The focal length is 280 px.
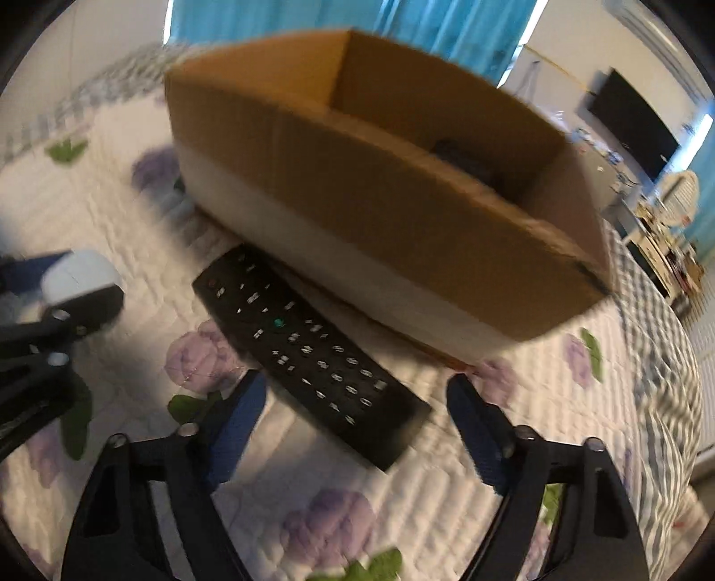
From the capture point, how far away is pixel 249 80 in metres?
0.124

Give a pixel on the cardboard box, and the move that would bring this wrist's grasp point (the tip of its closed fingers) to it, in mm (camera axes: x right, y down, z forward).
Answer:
[380,209], offset (6, -65, -47)

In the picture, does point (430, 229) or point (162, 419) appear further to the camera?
point (162, 419)

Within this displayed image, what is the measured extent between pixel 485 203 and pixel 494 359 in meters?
0.118

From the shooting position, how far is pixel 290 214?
10.5 centimetres

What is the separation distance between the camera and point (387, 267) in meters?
0.104

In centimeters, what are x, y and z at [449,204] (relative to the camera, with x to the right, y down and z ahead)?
(2.5, -2.6, 7.0)

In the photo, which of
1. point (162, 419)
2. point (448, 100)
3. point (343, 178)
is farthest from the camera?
point (448, 100)

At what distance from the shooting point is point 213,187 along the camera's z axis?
4.65 inches

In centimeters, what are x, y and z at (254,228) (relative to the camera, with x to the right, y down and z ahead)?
(-5.2, -3.6, 12.8)

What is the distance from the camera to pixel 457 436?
133 mm

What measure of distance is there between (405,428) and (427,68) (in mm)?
263

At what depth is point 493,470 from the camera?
6.3cm

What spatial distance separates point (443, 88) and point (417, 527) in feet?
0.998

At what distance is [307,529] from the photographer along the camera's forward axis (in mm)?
95

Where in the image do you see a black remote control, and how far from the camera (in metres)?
[309,349], 0.132 metres

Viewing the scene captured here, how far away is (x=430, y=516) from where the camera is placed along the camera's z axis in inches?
4.10

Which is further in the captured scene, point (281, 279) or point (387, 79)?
point (387, 79)

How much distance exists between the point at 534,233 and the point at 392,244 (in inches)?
1.86

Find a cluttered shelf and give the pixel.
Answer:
[661, 241]
